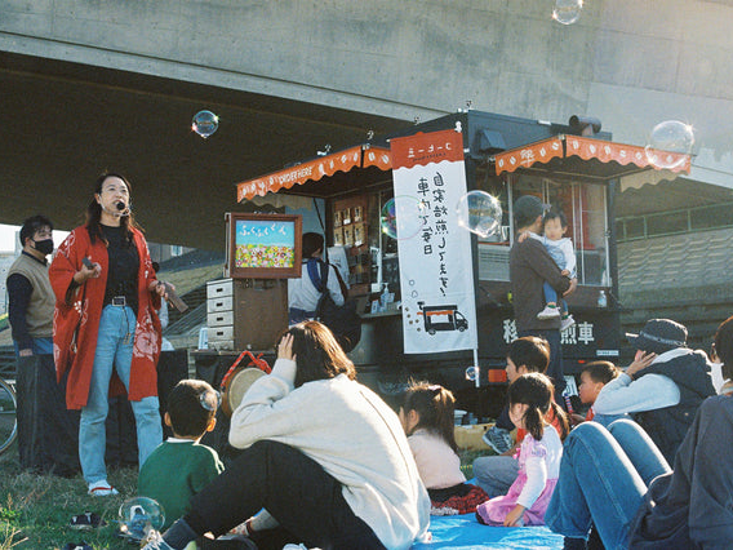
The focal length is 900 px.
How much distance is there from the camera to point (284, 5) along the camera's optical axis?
41.6 feet

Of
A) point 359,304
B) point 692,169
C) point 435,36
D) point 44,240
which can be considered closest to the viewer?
point 44,240

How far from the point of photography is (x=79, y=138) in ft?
53.3

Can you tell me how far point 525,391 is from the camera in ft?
14.0

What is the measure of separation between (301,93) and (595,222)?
5172 mm

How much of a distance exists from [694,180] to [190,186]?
34.9 feet

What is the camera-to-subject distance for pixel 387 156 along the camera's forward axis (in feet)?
28.6

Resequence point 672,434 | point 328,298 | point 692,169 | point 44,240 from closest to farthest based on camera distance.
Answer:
point 672,434 < point 44,240 < point 328,298 < point 692,169

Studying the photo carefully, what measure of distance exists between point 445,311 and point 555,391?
252cm

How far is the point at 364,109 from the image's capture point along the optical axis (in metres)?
13.3

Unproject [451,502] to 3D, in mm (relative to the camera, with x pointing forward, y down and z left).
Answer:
(4783, 1215, -451)

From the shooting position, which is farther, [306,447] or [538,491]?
[538,491]

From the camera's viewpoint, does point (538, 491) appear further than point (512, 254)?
No

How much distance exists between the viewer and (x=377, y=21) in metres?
13.3

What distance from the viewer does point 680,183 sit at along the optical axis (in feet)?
54.9

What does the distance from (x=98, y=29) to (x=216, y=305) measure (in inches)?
233

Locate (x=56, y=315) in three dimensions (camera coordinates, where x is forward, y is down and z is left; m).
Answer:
(5.38, 0.24, 1.86)

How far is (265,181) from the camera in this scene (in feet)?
33.0

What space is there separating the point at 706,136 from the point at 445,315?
10.2 metres

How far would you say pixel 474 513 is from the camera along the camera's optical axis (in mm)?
4744

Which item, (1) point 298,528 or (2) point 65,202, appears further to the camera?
(2) point 65,202

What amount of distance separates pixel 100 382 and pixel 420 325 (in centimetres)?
384

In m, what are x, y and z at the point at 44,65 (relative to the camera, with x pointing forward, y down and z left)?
(11.78, -2.75, 4.22)
